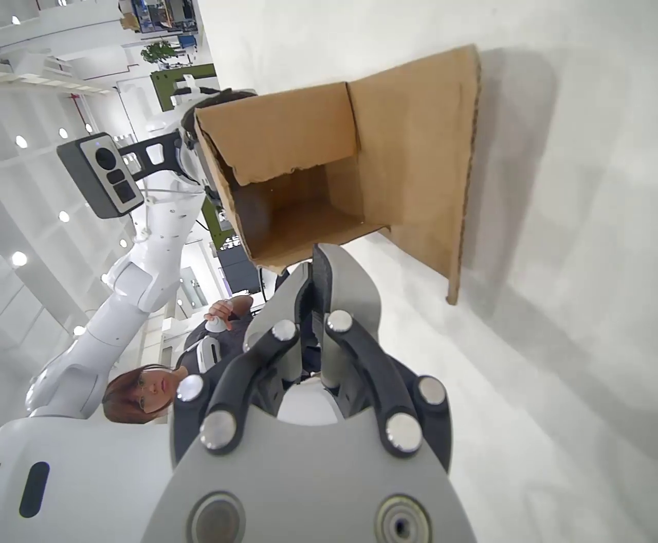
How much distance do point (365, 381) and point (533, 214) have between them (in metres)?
0.069

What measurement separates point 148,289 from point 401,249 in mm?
494

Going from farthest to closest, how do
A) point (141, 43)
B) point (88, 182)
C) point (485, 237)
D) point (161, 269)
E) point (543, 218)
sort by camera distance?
point (141, 43) → point (161, 269) → point (88, 182) → point (485, 237) → point (543, 218)

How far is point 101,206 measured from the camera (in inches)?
8.56

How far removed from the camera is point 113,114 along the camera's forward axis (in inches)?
226.47

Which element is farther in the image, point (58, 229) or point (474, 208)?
point (58, 229)

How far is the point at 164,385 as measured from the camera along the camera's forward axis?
817 millimetres

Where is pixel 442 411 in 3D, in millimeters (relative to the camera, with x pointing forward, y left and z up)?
(63, -33, -41)

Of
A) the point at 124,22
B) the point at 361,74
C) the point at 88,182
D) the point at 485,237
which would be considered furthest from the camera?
the point at 124,22

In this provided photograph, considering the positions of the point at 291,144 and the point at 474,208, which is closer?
the point at 474,208

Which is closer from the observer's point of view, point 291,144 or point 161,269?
point 291,144

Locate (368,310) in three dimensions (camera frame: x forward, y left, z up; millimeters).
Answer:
(92, -18, -20)

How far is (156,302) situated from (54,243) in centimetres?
620.2

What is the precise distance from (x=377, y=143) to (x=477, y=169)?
5.8 centimetres

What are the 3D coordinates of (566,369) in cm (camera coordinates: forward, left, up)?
(7.0, -7.8, -3.5)

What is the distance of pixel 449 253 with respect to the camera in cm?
10.2

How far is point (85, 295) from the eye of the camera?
4820 mm

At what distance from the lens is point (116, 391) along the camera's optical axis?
0.743 m

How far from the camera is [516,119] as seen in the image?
63 millimetres

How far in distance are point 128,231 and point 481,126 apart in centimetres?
837.8

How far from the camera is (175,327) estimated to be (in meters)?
5.779

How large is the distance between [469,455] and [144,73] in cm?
779.7

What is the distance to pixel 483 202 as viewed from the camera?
0.081 m
